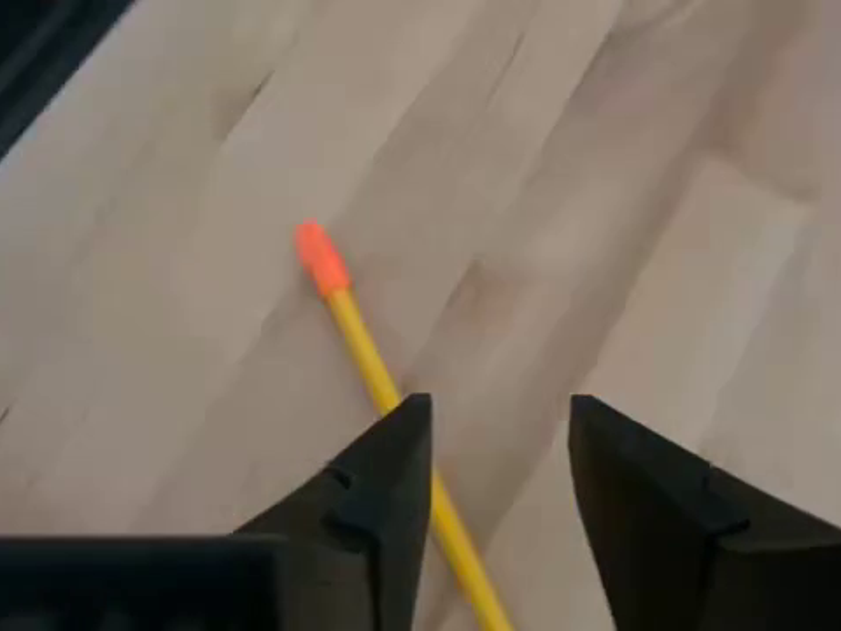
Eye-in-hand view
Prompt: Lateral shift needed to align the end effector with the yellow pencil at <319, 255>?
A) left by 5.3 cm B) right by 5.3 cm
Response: A) left by 5.3 cm

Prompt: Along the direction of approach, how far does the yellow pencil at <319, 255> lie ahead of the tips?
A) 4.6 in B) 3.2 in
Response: B) 3.2 in

